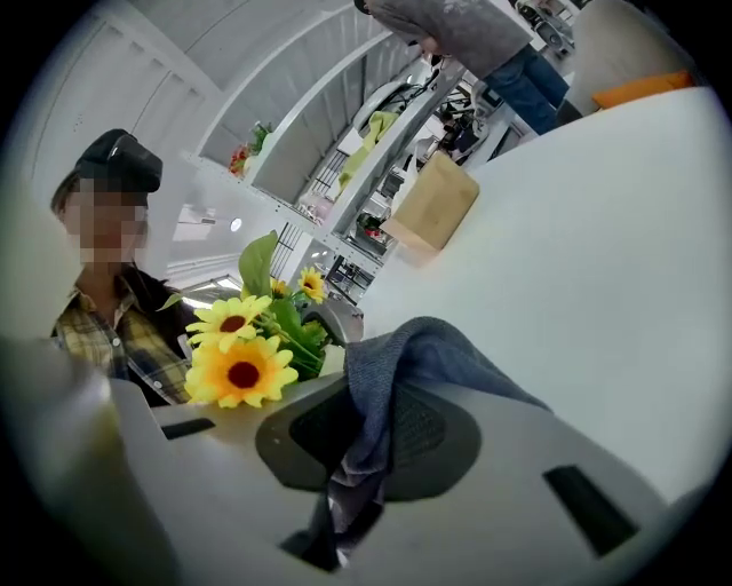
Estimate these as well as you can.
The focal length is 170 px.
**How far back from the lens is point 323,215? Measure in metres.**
I'd say 0.683 m.

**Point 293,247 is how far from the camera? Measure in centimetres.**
689.3 cm, roughly.

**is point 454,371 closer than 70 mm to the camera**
Nope

